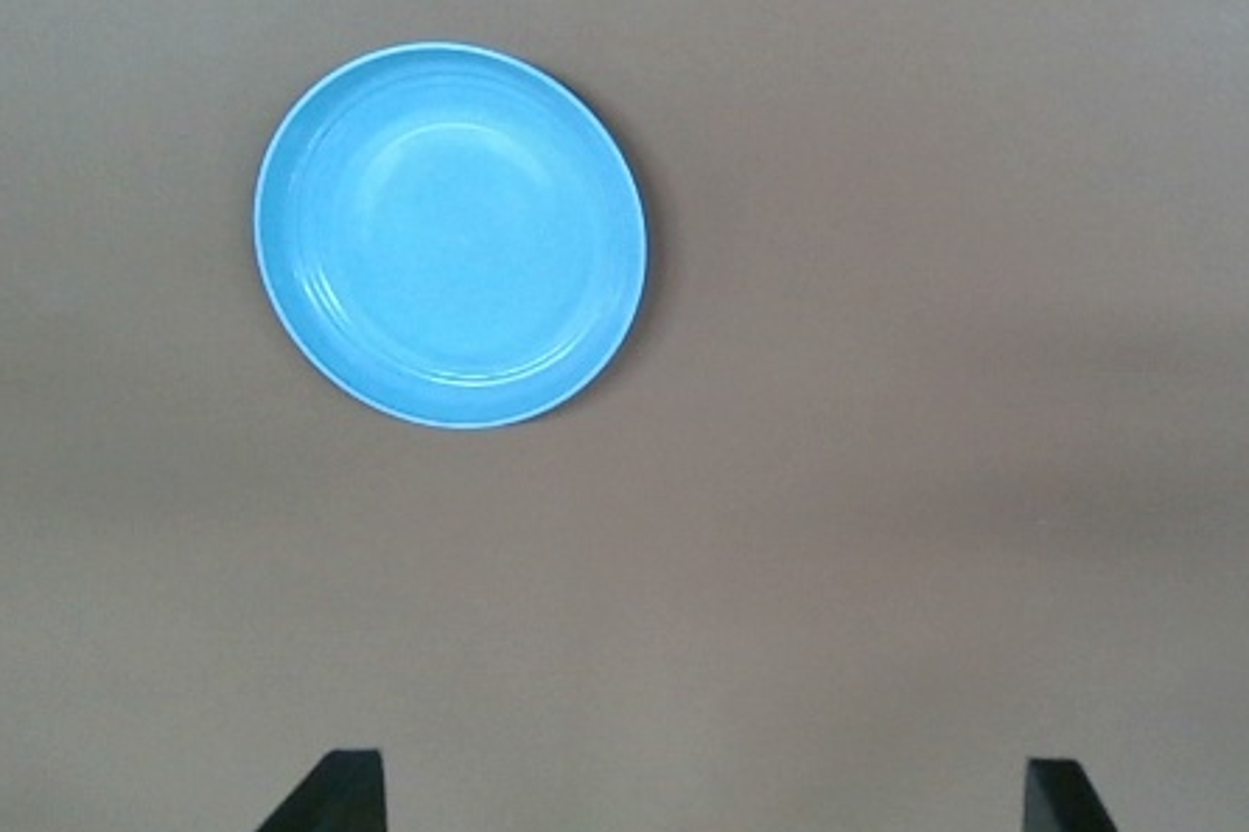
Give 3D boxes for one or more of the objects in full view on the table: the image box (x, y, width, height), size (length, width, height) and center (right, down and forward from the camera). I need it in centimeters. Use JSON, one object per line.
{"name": "blue plate", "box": [255, 42, 392, 387], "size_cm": [19.4, 19.3, 1.6], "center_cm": [-8.7, -9.2, 58.2]}

